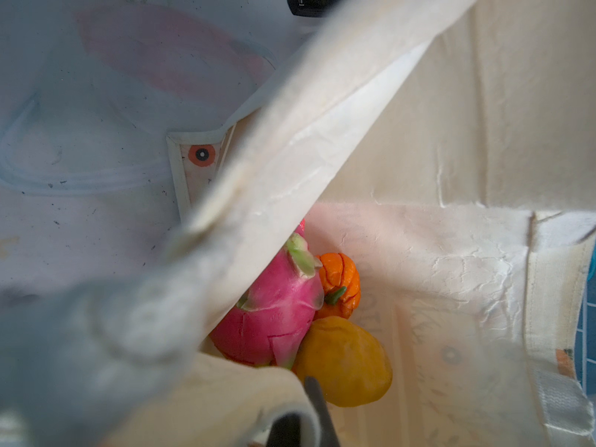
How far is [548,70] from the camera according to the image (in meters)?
0.07

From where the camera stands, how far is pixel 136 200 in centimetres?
24.2

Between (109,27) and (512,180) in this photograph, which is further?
(109,27)

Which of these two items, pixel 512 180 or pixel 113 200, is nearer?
pixel 512 180

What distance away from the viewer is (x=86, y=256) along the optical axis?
0.739 feet

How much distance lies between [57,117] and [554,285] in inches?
16.73

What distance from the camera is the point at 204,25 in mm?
271

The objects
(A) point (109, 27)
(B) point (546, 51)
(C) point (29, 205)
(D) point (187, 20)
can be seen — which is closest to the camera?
(B) point (546, 51)

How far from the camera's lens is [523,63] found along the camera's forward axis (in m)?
0.07

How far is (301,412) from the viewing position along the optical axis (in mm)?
66

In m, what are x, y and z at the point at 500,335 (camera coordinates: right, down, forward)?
(0.189, 0.098, 0.224)

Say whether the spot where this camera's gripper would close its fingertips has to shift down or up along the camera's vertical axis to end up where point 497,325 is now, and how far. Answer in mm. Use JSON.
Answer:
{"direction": "down", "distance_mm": 31}

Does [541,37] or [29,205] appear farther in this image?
[29,205]

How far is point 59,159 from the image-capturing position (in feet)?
0.72

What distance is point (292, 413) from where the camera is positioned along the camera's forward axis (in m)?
0.07

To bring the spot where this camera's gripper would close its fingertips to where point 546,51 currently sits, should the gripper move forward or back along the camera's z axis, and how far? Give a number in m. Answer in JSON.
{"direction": "back", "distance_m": 0.024}

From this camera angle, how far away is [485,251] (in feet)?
0.70

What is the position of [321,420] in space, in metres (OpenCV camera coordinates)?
(0.007, 0.053, 0.068)

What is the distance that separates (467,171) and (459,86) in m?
0.02

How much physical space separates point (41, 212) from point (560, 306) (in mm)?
435

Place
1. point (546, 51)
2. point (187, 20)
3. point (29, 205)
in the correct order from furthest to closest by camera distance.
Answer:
point (187, 20)
point (29, 205)
point (546, 51)

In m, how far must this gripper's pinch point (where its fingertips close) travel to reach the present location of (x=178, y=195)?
0.22

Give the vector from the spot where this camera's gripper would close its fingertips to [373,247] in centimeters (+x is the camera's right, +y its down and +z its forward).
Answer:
(7.9, -3.3, 16.7)

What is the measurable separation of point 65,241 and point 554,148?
1.024 feet

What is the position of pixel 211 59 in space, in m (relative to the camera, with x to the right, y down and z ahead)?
(-0.090, -0.158, 0.274)

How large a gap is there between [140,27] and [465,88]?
0.949 feet

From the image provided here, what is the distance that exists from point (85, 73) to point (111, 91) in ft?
0.07
